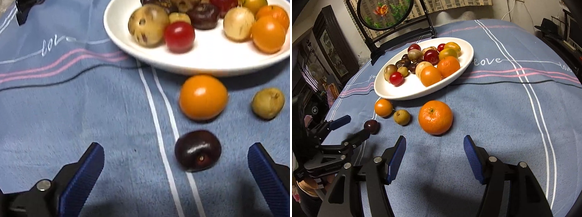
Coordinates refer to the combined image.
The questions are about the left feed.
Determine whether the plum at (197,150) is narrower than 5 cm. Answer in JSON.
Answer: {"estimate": true}
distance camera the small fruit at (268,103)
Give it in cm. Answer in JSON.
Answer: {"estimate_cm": 14.7}
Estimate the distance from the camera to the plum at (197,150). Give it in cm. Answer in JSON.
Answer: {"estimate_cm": 12.5}
